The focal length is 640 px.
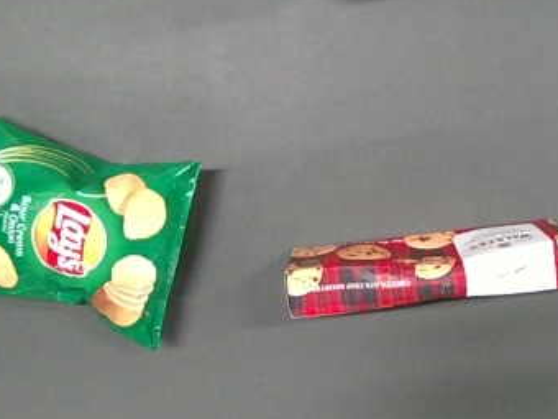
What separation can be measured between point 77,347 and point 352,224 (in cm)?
29.0

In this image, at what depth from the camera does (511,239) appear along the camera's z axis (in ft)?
1.714

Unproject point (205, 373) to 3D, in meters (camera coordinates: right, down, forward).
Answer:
(-0.070, 0.159, 0.619)

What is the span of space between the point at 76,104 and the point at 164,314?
0.211 metres

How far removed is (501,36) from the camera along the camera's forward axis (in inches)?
21.99

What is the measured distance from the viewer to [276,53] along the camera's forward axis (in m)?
0.585

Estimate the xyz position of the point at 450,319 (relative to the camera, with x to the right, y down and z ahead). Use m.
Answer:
(0.162, 0.104, 0.583)

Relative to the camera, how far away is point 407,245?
0.555 meters

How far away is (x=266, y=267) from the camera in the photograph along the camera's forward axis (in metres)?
0.604

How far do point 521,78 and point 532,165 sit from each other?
0.079 m

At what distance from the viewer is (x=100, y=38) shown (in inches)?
23.77

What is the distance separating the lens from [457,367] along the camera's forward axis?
58.7 centimetres

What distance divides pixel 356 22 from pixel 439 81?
9.0 cm

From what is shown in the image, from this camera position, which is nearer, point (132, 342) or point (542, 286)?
point (542, 286)

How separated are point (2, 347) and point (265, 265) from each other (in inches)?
10.59

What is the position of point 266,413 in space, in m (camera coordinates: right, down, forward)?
(-0.011, 0.199, 0.614)

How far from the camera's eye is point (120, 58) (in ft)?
1.980

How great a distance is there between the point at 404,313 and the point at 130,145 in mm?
298

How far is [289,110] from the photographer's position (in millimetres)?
589
